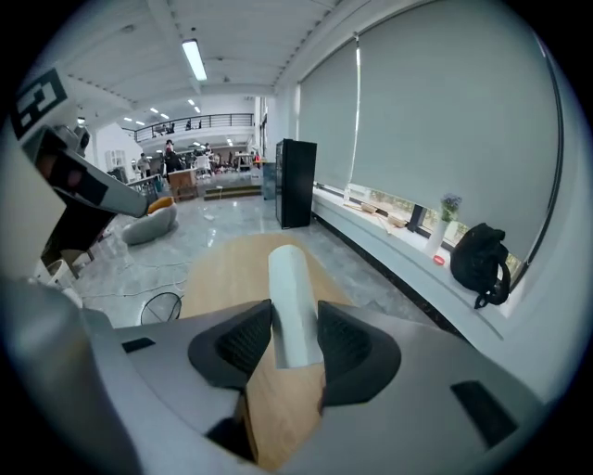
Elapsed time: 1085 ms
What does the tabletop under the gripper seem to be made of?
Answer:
Light wood or wood laminate
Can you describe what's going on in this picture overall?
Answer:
A gripper with black fingers holds a pale, rounded object above a light brown table in a big, bright room. On the right, a black bag and a vase with a plant sit on a windowsill beneath grey blinds. A tall black cabinet stands farther back, and a railed upper level is visible in the distance.
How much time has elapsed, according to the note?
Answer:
The elapsed time is 1085 ms.
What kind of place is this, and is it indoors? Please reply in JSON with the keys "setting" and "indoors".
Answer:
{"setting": "large open workspace", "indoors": true}
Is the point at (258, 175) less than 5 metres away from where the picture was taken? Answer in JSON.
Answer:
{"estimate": true}
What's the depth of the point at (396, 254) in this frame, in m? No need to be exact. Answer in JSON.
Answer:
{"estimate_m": 0.9}
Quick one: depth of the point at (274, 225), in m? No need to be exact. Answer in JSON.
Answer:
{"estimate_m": 1.9}
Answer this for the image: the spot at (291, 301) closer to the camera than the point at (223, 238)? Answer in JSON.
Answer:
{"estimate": true}
